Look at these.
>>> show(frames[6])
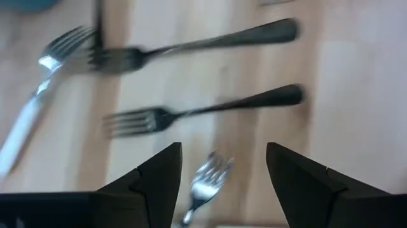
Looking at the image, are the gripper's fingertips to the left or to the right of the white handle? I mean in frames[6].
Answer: right
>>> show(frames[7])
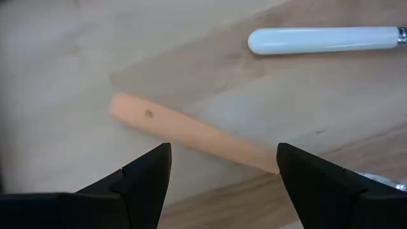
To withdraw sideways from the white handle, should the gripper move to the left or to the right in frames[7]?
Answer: left
